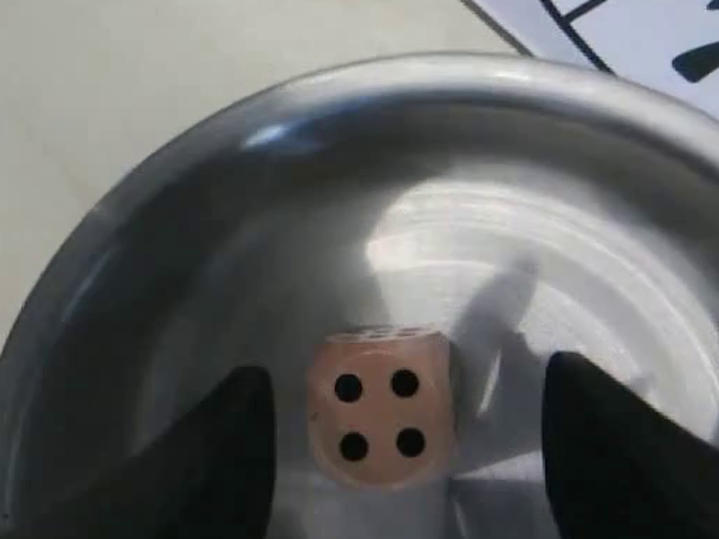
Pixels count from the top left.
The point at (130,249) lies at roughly 5.5 inches from the camera.
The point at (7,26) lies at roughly 7.2 inches from the camera.
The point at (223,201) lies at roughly 5.8 inches from the camera.
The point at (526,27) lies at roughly 6.4 inches from the camera.
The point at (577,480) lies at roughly 4.0 inches from the camera.
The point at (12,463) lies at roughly 5.6 inches from the camera.
